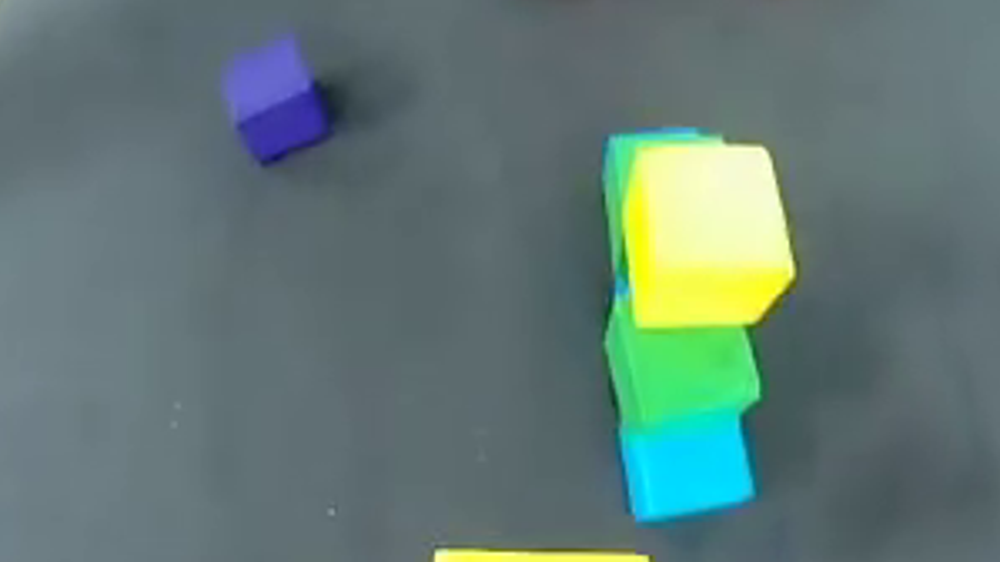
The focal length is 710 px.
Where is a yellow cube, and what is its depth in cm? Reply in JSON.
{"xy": [710, 252], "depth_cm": 13.8}
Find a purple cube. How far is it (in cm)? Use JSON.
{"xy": [269, 91], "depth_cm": 21.8}
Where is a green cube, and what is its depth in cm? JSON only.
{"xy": [670, 376], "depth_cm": 16.0}
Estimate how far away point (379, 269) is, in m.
0.23
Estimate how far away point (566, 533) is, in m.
0.21
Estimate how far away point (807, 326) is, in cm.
23.0
